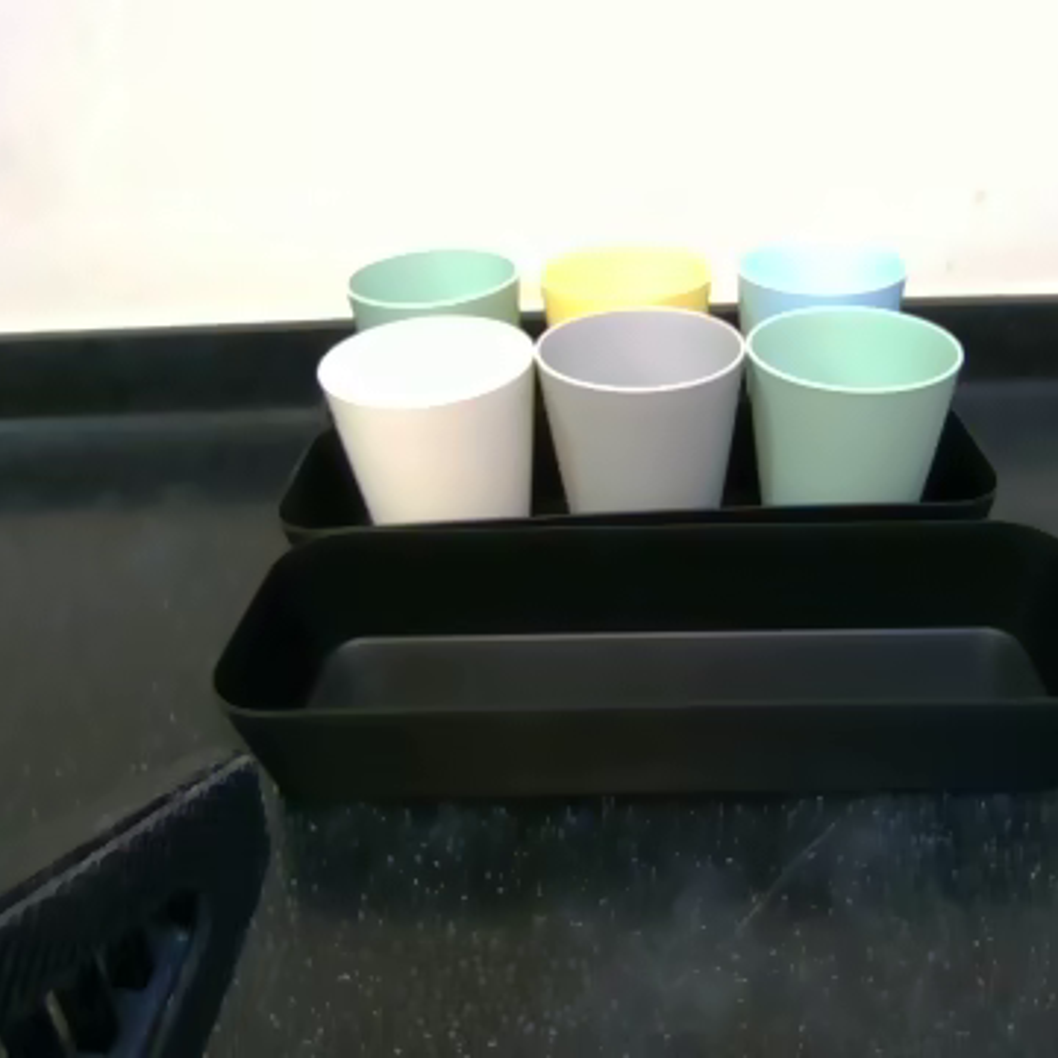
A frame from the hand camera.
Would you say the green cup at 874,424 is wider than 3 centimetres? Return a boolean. True
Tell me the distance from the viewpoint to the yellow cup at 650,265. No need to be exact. 42 centimetres
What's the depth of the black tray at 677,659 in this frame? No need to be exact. 33 centimetres
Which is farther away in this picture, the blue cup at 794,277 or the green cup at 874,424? The blue cup
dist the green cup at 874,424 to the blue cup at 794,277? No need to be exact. 13 centimetres
